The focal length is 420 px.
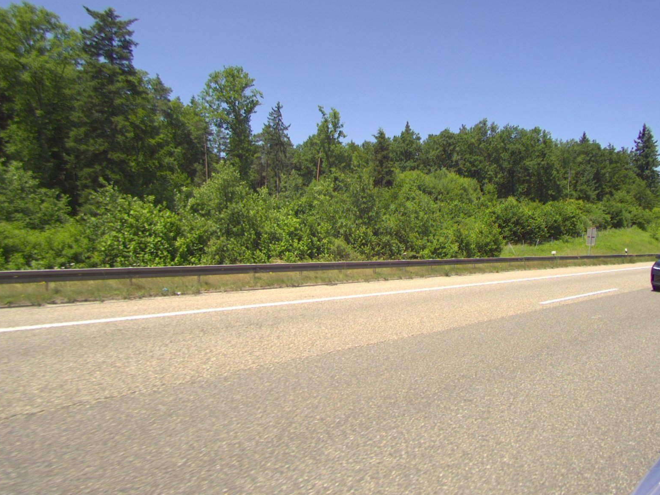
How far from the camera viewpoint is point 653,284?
15530mm

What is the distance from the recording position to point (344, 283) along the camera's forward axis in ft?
50.2

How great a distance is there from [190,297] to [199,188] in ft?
30.6

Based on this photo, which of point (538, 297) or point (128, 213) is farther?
point (128, 213)

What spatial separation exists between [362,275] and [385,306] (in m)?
7.51

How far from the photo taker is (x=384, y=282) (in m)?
15.9

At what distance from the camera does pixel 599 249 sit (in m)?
41.5

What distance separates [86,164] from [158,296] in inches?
1556

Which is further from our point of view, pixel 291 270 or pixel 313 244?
pixel 313 244

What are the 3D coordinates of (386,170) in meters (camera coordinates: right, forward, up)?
(9.33, 69.63, 12.32)

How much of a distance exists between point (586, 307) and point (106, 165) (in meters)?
45.8

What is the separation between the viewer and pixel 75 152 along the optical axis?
144 ft

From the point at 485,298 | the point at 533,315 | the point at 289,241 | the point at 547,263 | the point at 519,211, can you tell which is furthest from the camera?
the point at 519,211

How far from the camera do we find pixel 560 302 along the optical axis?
10.7 m

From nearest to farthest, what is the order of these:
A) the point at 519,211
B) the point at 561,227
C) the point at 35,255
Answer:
the point at 35,255 < the point at 519,211 < the point at 561,227

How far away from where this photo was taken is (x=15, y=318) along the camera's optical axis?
795 centimetres

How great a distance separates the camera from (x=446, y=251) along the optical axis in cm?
2763

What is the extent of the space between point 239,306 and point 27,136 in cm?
5319

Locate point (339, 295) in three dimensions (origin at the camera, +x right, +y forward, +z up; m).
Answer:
(0.28, 11.78, -1.29)

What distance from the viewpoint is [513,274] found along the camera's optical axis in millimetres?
20129

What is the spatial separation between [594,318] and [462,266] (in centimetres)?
1377

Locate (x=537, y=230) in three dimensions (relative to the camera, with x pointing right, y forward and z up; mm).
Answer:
(25239, 51037, 1967)

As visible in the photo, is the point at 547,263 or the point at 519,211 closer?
the point at 547,263
